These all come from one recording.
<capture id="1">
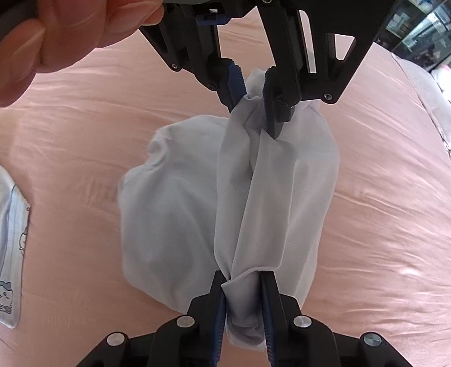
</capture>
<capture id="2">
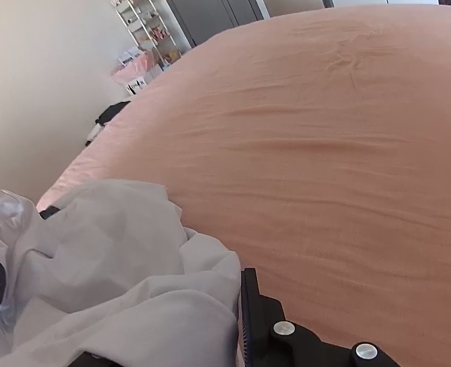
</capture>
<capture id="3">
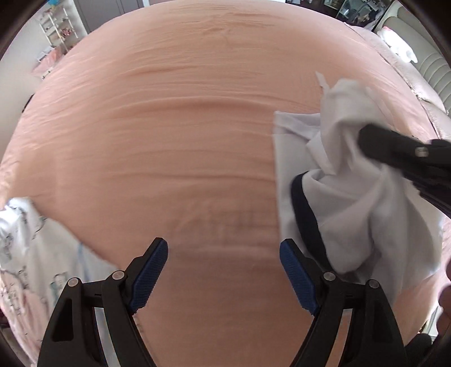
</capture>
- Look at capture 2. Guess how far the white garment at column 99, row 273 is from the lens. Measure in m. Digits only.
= 0.212
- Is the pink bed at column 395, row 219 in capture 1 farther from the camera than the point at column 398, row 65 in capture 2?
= No
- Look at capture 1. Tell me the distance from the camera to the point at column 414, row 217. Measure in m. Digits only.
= 0.298
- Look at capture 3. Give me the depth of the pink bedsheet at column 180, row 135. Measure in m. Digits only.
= 0.163
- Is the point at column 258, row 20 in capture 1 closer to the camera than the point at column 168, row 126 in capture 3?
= No
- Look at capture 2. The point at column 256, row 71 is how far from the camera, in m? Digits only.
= 0.576
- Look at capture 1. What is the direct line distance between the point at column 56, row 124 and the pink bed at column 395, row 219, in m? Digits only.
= 0.535
